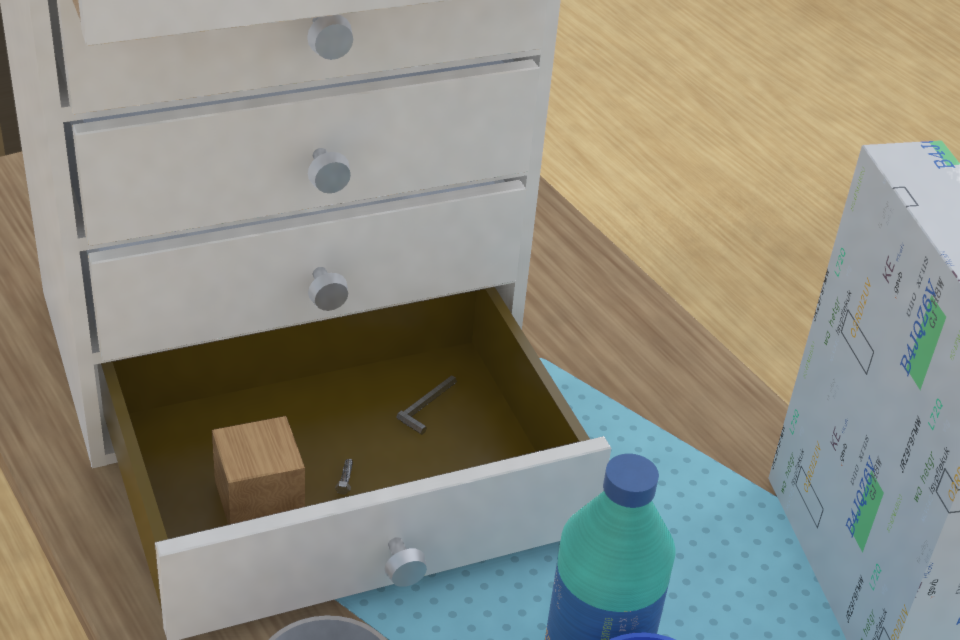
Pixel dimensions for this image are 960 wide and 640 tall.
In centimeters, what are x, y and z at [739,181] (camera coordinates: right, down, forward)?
(44.4, -23.7, 255.2)

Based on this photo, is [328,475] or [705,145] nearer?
[328,475]

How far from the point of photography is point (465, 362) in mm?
1184

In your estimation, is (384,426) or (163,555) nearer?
(163,555)

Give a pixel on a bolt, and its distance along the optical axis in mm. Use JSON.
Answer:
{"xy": [345, 477], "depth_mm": 1069}

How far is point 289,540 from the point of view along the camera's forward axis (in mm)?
940

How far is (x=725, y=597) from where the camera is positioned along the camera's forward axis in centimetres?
103.5

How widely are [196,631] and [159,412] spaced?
211 millimetres

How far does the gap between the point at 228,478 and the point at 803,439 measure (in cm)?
40.3

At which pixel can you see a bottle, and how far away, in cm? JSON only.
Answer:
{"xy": [613, 559], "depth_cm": 85.0}

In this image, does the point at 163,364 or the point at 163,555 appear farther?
the point at 163,364

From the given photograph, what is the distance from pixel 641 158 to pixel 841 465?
1630 millimetres

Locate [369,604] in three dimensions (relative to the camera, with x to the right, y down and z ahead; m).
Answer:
(-0.075, 0.192, 1.008)

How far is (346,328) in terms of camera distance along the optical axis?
3.746ft

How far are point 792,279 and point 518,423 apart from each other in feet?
4.294

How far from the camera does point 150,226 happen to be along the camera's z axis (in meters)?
0.958

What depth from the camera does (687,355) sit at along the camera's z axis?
48.51 inches

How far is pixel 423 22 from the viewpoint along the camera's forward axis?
0.938 meters

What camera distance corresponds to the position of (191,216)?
37.98 inches
